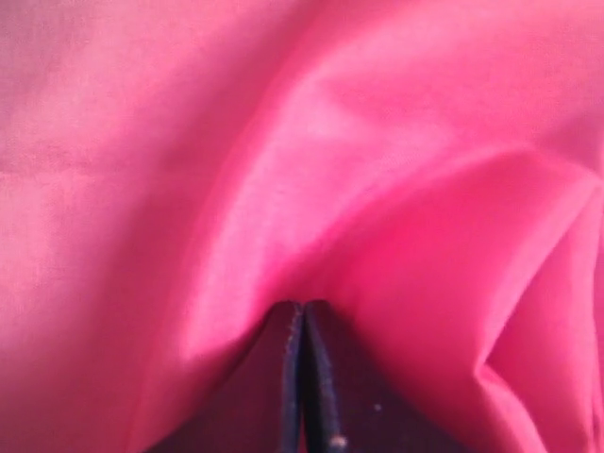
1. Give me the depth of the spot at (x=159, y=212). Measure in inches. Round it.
4 in
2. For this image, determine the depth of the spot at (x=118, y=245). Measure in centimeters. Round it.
11 cm
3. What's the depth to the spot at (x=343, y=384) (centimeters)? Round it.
8 cm
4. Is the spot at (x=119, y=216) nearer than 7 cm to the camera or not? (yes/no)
no
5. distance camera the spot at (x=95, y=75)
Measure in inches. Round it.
4 in
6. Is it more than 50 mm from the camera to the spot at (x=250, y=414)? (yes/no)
yes
